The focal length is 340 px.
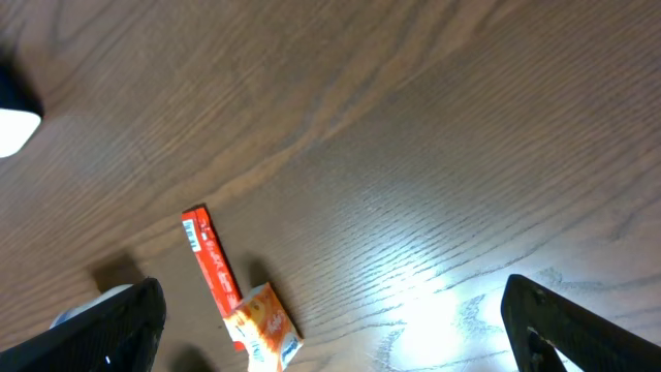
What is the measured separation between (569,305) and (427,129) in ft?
0.661

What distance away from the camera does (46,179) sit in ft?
1.301

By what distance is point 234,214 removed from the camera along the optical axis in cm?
33.0

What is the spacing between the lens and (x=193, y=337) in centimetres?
38.5

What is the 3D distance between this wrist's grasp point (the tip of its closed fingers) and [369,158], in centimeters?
19.6

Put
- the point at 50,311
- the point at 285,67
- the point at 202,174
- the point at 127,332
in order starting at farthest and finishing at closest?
the point at 50,311 → the point at 202,174 → the point at 285,67 → the point at 127,332

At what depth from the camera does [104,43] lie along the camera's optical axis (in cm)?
33.0

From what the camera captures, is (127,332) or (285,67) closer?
(127,332)

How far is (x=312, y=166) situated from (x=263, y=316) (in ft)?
0.470

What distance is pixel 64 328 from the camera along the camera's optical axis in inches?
2.59

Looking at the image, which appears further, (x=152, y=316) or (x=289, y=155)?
(x=289, y=155)

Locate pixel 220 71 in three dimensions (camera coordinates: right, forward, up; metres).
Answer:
(-0.096, 0.300, 0.101)

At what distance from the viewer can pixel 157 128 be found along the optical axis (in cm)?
33.4

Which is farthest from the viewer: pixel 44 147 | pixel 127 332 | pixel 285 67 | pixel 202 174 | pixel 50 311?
pixel 50 311

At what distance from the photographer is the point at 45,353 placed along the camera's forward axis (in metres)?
0.058

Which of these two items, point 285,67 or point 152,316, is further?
point 285,67

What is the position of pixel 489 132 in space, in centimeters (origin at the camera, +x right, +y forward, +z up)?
(12.1, 24.9, 3.9)

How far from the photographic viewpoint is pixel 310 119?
0.939 ft

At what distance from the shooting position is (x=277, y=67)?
11.19 inches

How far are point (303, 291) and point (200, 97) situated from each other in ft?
0.687

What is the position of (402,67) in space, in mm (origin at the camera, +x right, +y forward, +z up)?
(57, 256, 89)

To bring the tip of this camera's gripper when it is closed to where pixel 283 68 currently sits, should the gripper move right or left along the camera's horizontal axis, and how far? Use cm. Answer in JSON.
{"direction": "left", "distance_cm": 3.7}

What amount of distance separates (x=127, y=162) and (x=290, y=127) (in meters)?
0.193

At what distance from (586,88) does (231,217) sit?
0.307 metres

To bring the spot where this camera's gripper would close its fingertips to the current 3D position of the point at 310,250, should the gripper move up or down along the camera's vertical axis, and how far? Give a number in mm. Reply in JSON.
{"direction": "down", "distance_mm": 27}

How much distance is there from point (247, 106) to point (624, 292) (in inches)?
13.14

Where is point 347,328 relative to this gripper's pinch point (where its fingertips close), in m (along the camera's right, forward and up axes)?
(0.020, 0.228, -0.104)
